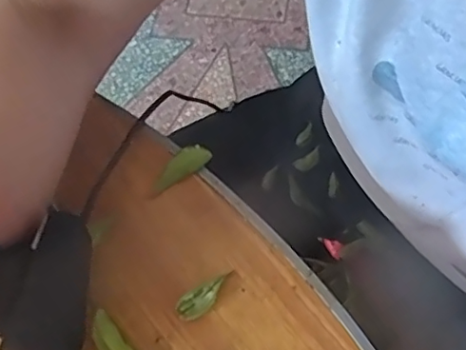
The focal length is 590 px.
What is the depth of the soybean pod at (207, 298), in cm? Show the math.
Edges: (176, 304), (231, 273)
Actual size ≈ 3.3 cm
Apparent size = √((231 - 176)² + (304 - 273)²) = 63 px
Distance = focal length · actual size / apparent size = 590 · 3.3 / 63 = 30.9 cm
